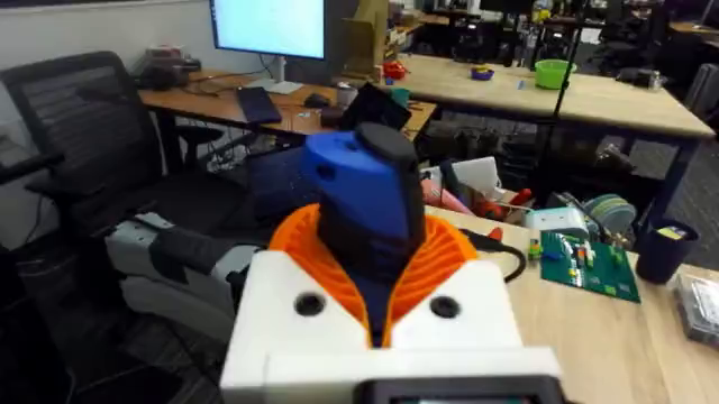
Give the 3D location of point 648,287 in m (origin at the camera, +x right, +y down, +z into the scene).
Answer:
(0.511, 0.165, 0.737)

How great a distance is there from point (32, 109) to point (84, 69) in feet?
0.87

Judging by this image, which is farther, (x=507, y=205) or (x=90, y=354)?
(x=90, y=354)

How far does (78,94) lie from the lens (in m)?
1.59

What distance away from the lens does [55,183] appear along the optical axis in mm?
1310

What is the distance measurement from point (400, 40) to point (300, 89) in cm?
111.4

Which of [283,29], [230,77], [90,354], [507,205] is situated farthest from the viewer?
[230,77]

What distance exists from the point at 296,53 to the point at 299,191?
1.13 meters

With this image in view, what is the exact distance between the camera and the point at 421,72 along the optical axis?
2547mm

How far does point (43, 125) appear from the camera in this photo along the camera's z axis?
147.1cm

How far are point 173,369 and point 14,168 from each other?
3.006 ft

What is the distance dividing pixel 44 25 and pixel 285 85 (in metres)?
1.09

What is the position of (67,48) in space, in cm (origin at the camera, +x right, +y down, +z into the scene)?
(-140.4, -70.0, 194.2)

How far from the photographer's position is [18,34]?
5.783 feet

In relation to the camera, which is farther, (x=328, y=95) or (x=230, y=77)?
(x=230, y=77)

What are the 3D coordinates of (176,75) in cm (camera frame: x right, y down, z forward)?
(-94.1, -60.6, 206.1)

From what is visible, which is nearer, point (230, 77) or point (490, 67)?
point (230, 77)

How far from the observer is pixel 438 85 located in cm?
228.0

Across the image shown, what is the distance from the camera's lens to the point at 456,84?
232.3 cm

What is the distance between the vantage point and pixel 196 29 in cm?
260.7

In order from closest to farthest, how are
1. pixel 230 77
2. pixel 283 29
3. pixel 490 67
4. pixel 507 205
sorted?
pixel 507 205, pixel 283 29, pixel 230 77, pixel 490 67

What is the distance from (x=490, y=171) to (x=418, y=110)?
78.9 centimetres

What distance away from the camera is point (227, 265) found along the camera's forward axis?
0.42 m
